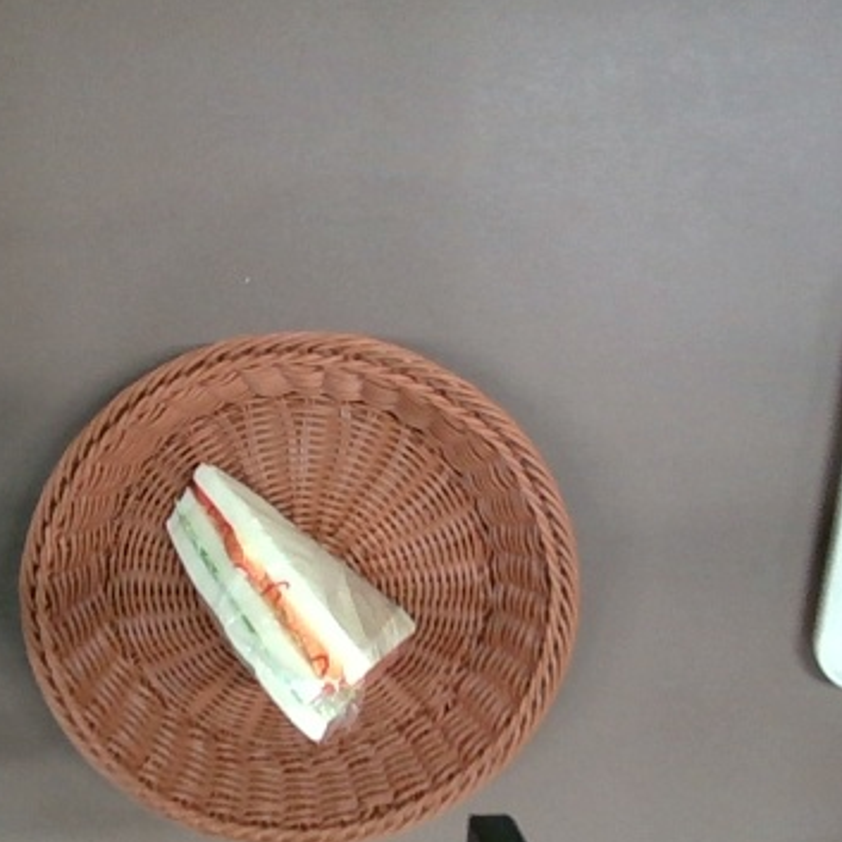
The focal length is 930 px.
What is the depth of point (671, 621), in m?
0.555
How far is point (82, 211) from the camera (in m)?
0.473
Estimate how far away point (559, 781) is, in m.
0.588
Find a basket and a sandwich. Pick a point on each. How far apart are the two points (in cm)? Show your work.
Basket: at (101, 661), depth ~ 52.3 cm
Sandwich: at (282, 599), depth ~ 44.2 cm
Gap across the image ~ 11.3 cm
Depth gap = 52.3 - 44.2 = 8.1 cm
Total distance = sqrt(gap across the image**2 + depth gap**2) = sqrt(11.3**2 + 8.1**2) = 13.9 cm
